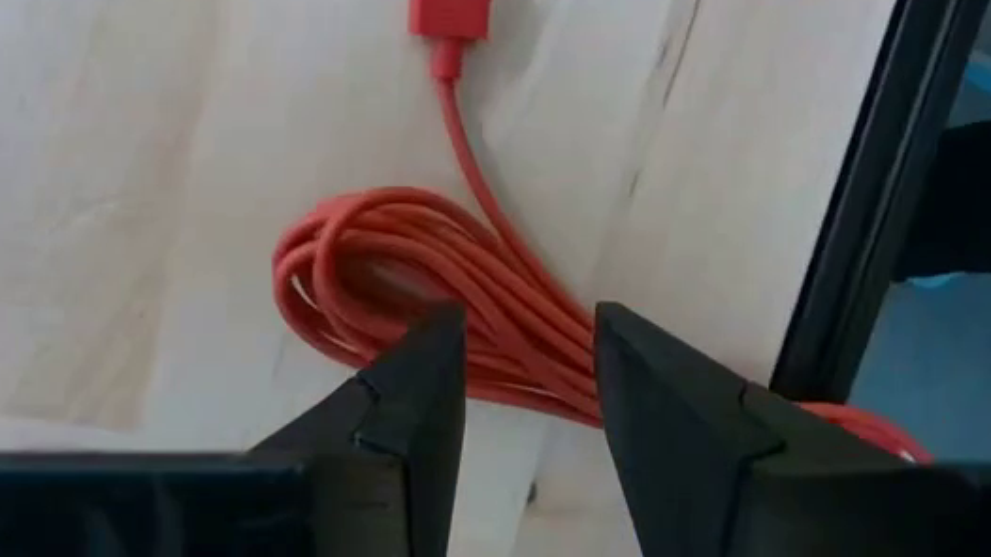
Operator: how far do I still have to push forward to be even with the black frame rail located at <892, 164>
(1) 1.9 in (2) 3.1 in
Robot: (1)
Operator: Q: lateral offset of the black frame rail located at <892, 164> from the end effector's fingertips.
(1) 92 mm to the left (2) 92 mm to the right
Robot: (2)
